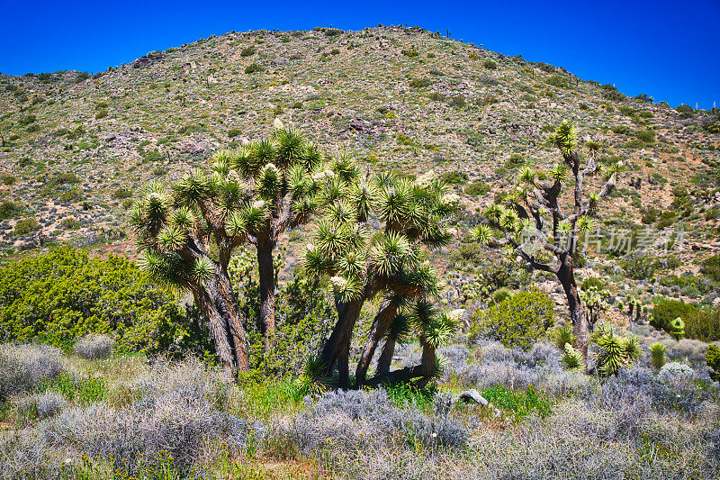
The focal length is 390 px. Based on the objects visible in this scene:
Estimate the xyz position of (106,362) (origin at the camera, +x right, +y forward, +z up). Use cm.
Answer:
(-454, 692, -219)

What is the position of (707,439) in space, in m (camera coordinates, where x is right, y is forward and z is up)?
(3.53, 3.92, -2.02)

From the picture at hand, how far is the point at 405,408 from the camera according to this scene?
14.9 ft

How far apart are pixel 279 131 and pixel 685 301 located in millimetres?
17981

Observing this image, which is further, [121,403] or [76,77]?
[76,77]

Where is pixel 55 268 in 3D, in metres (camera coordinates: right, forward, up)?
(-7.70, 9.77, -0.73)

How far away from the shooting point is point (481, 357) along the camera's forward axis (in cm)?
932

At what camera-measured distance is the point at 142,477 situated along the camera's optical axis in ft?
10.6

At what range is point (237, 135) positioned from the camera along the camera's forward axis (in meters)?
31.2

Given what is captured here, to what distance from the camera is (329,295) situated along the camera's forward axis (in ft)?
25.0

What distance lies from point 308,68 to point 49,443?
149 ft

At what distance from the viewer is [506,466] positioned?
3.22 m

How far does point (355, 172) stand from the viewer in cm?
677

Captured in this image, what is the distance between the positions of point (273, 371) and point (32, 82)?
6235 centimetres

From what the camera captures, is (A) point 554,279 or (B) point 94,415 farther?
(A) point 554,279

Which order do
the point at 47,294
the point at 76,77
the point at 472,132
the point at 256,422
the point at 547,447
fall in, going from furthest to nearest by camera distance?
the point at 76,77 > the point at 472,132 > the point at 47,294 > the point at 256,422 > the point at 547,447

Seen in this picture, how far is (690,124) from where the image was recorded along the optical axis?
3409 centimetres

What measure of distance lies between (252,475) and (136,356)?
5.05 meters

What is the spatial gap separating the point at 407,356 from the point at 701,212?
22.9 m

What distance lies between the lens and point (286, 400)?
5.32 m

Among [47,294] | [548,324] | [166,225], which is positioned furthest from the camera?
[548,324]

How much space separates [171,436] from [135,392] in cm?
138
